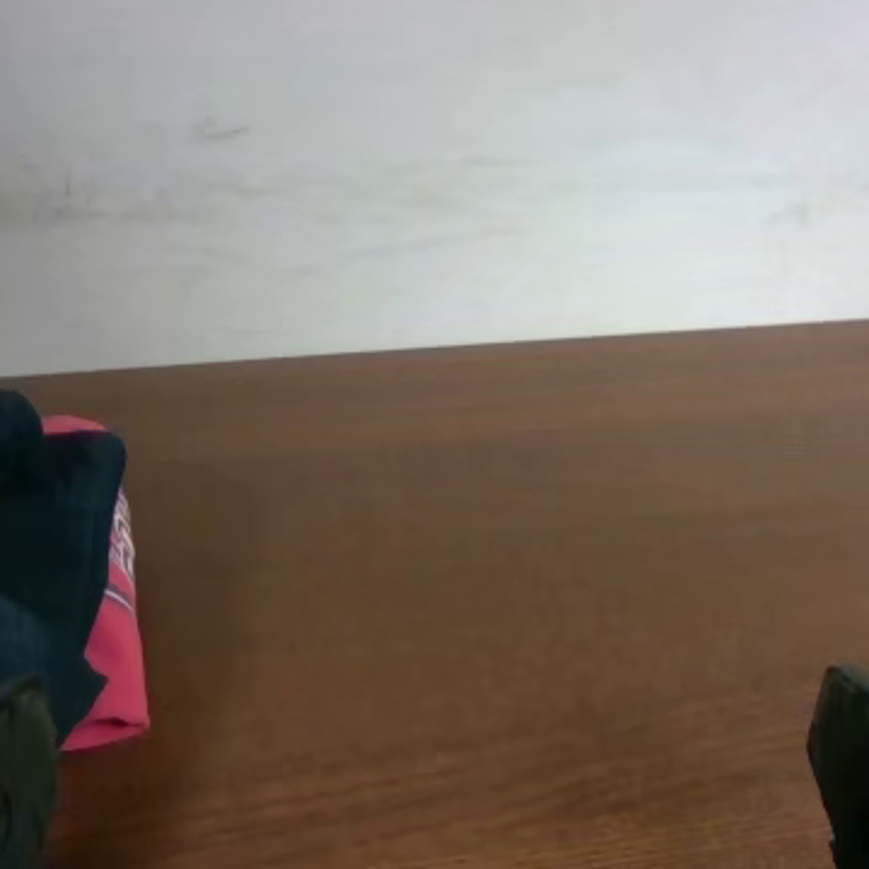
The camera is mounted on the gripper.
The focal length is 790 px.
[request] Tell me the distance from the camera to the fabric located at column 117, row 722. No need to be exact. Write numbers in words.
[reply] Twenty-eight centimetres
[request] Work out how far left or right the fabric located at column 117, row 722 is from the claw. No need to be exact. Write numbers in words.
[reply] Left: twelve centimetres
